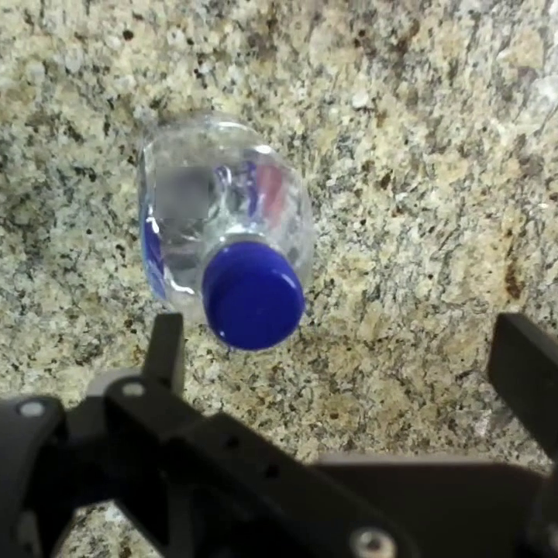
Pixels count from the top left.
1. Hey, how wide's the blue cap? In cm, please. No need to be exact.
3 centimeters.
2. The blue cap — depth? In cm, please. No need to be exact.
16 centimeters.
